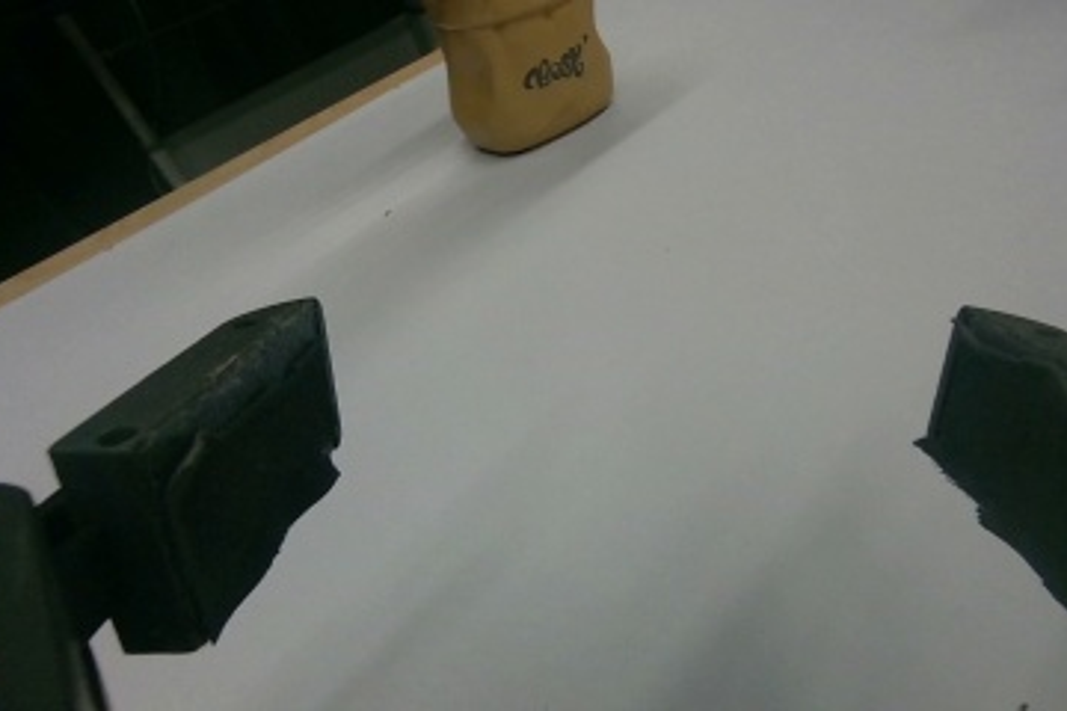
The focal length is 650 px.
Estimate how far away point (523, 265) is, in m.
0.250
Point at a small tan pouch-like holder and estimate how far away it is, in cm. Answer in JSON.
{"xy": [523, 48], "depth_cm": 28.6}
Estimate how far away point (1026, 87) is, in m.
0.261
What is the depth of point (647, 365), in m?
0.195
